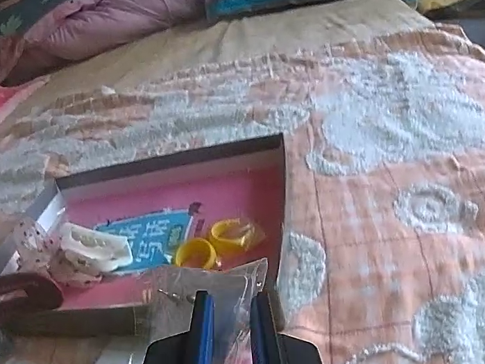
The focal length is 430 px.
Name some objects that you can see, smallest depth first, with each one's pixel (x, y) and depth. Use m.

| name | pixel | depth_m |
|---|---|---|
| yellow tape roll | [199, 253] | 0.356 |
| yellow tape roll | [229, 237] | 0.360 |
| blue packet | [153, 238] | 0.408 |

